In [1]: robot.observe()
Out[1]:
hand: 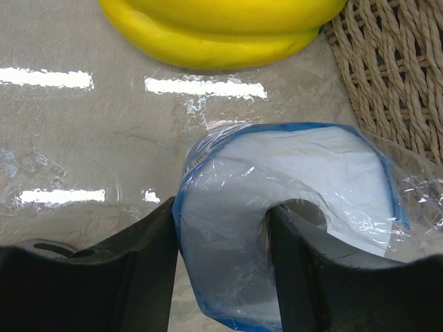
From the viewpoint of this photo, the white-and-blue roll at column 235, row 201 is 4.9 in away.
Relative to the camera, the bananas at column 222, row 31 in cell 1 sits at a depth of 6.5 in.
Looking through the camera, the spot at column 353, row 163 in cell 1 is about 5.4 in away.
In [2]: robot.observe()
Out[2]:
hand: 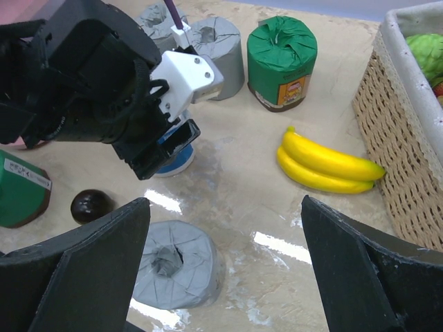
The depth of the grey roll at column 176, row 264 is 12.8 in.
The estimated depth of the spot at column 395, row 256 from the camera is 2.7 in.
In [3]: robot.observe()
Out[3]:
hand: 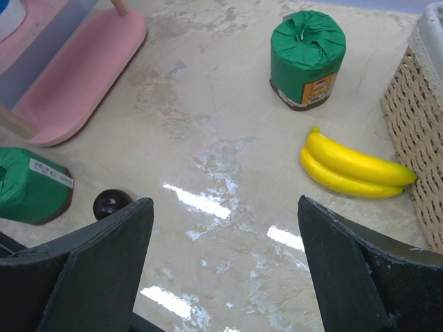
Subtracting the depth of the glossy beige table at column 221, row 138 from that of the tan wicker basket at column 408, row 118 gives -4.5 in.
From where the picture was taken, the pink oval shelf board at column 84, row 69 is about 23.7 in away.
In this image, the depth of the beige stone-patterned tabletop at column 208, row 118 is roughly 20.6 in.
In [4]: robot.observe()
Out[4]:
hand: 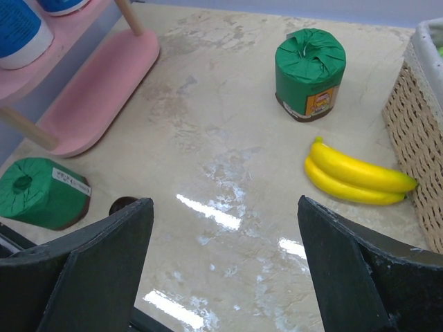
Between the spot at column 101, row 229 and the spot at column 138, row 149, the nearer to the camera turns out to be the spot at column 101, row 229.
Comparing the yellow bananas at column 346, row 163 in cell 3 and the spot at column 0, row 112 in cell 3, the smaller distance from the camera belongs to the yellow bananas at column 346, row 163 in cell 3.
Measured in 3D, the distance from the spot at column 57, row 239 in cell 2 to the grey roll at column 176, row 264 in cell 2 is 10.0 in.
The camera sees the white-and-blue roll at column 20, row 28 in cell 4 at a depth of 16.7 in.
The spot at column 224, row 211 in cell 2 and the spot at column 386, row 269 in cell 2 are 15.0 in apart.
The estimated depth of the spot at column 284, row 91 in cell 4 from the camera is 19.0 in.
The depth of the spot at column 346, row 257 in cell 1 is 2.7 in.
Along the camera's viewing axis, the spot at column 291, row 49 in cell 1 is 7.6 in out.
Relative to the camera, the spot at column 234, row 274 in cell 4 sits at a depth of 16.7 in.
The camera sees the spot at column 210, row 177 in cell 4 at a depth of 20.0 in.
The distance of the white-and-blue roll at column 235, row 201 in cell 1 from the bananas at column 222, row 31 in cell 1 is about 4.2 in.
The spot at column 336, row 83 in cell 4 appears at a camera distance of 17.5 in.
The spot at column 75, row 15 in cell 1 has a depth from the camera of 7.5 in.
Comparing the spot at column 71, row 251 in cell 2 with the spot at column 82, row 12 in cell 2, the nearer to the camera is the spot at column 71, row 251 in cell 2.
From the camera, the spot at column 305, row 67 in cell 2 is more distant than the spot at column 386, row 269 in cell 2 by 14.0 in.
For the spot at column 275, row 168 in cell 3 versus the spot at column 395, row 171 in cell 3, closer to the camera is the spot at column 395, row 171 in cell 3.
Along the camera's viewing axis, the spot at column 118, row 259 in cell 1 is 2.6 in out.
